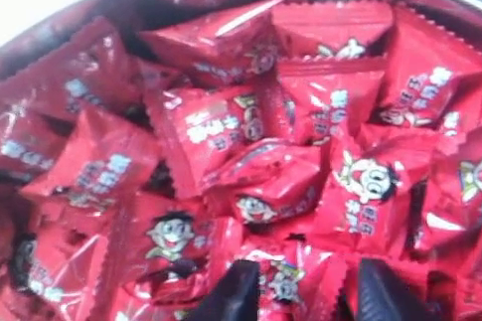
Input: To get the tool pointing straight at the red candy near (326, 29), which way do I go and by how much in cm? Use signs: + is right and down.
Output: (+0.4, -6.0)
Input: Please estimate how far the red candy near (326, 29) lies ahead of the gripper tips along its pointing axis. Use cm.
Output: 2.5
